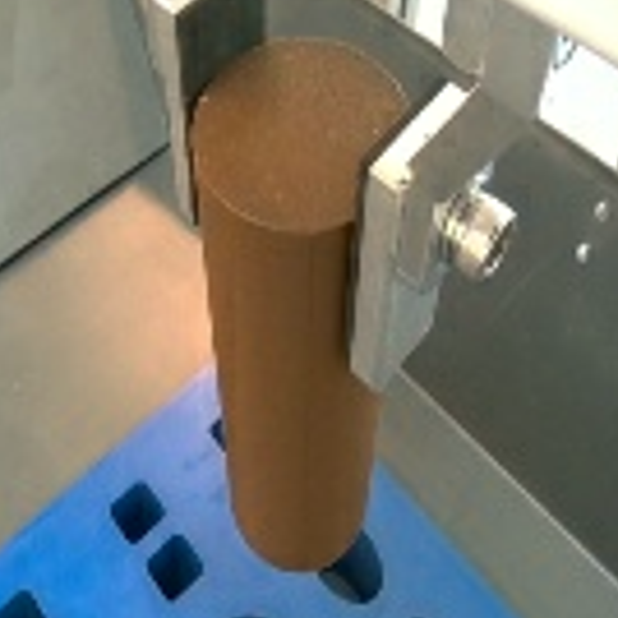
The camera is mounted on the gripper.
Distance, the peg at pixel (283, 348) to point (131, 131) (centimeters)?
49.2 cm.
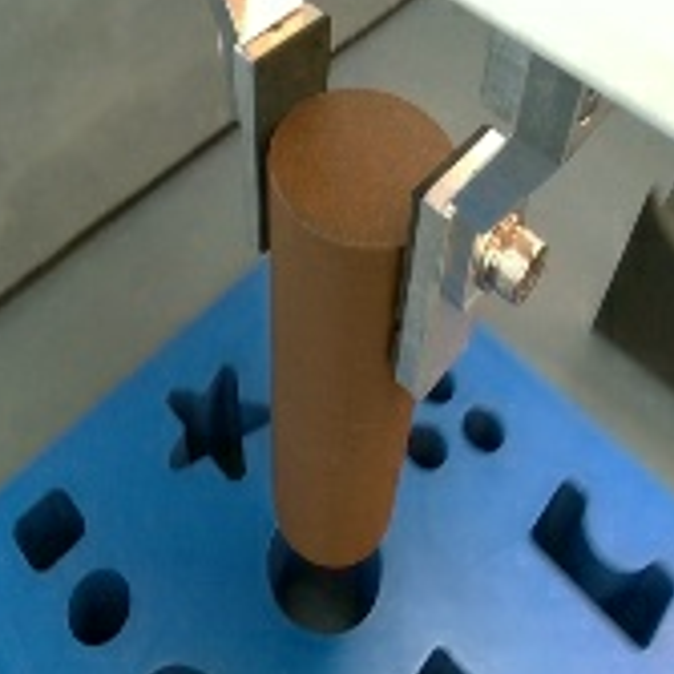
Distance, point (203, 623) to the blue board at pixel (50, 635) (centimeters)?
5.4 cm.
